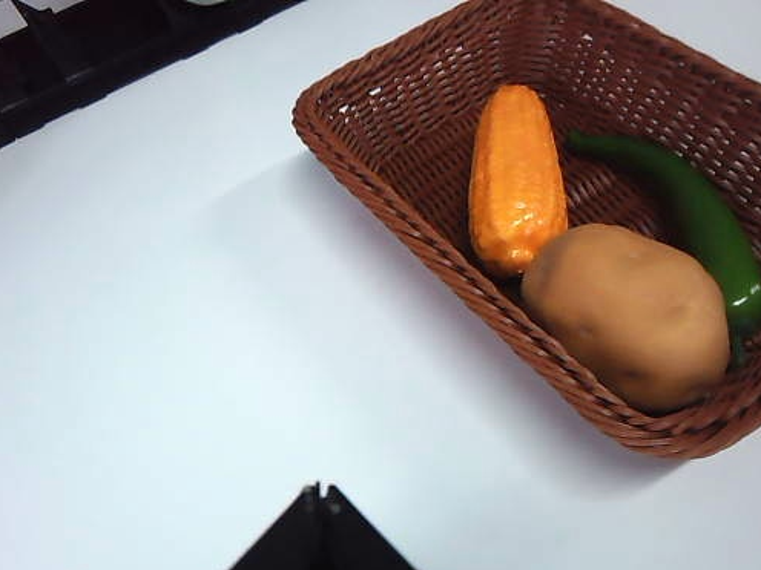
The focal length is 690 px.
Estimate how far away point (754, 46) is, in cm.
45.8
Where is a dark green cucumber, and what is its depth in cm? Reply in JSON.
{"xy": [686, 215], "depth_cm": 35.5}
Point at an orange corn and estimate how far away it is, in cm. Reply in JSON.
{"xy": [513, 175], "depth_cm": 35.6}
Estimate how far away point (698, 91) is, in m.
0.375
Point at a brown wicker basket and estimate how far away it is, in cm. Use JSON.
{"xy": [402, 108], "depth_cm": 42.6}
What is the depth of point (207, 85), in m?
0.533
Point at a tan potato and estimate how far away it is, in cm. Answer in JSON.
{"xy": [628, 314], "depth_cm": 28.6}
